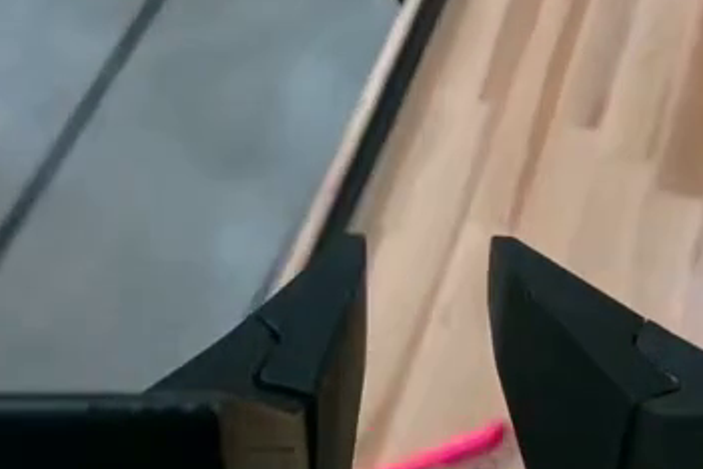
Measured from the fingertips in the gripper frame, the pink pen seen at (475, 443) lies 5.9 centimetres right, 30.1 centimetres down and 27.4 centimetres forward.
